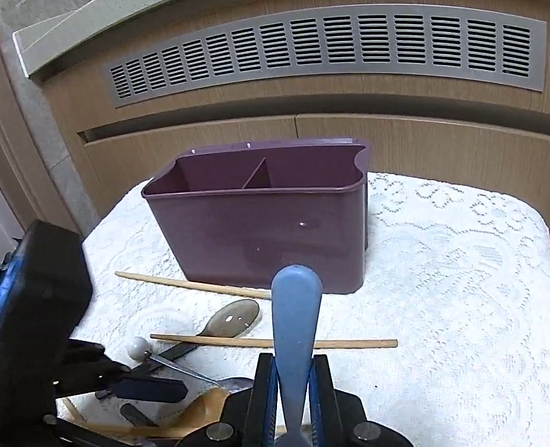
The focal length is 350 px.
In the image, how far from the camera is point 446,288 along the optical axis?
0.875ft

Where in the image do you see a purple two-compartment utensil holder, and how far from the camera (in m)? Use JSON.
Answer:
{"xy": [262, 225], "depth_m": 0.264}

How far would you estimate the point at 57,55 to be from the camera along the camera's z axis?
0.452 metres

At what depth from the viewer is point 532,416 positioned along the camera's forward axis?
159 mm

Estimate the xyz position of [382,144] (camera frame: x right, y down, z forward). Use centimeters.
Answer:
(12.5, -9.7, 39.0)

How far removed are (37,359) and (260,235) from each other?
19.5 centimetres

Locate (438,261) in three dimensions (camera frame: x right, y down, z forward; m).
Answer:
(0.151, 0.032, 0.294)

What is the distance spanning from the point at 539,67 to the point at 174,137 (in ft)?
1.610

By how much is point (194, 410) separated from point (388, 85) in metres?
0.362

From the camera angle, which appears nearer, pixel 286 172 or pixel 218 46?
pixel 286 172

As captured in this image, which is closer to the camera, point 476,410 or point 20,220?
point 476,410

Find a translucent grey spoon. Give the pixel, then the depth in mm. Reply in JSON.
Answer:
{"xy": [233, 318], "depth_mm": 277}

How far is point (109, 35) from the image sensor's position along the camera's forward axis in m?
0.431

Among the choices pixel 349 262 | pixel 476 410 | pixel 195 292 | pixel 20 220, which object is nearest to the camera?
pixel 476 410

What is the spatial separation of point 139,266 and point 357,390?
0.920 feet

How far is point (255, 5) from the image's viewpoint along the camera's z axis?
34.3 centimetres

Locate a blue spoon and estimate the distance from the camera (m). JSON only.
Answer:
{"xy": [295, 320], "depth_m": 0.096}

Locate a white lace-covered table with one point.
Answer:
(464, 298)

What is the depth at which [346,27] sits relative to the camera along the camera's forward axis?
323 millimetres

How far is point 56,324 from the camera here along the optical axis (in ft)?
0.311

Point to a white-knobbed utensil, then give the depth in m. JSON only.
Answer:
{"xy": [139, 346], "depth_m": 0.280}

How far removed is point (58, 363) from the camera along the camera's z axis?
98 mm
